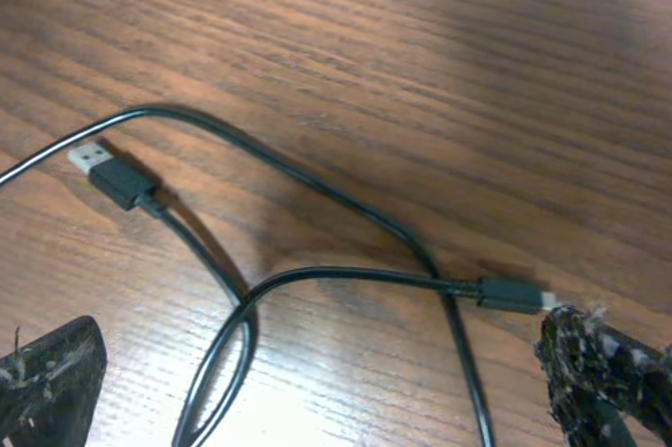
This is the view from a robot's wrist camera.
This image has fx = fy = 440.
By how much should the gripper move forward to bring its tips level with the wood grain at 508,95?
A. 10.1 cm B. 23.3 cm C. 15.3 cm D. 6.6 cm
A
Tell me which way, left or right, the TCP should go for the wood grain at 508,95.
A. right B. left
A
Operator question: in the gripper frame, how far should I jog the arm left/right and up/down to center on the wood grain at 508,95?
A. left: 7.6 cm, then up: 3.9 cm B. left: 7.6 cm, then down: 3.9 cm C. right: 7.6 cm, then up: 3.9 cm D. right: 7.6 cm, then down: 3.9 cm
C
